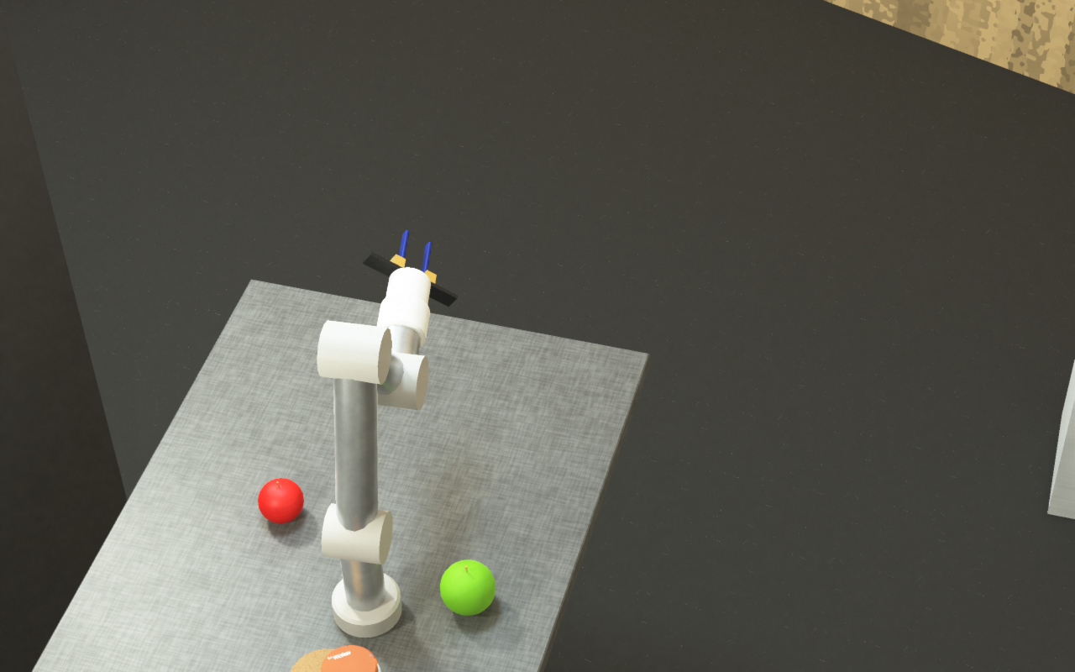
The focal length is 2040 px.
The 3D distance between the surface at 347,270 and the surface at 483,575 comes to 1.7 meters.
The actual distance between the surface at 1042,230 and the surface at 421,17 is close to 1.6 meters.
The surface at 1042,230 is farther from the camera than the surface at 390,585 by 1.7 meters.
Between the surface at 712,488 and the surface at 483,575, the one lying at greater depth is the surface at 712,488.
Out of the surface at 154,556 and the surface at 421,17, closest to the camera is the surface at 154,556.
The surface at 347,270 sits 4.3 meters from the camera.
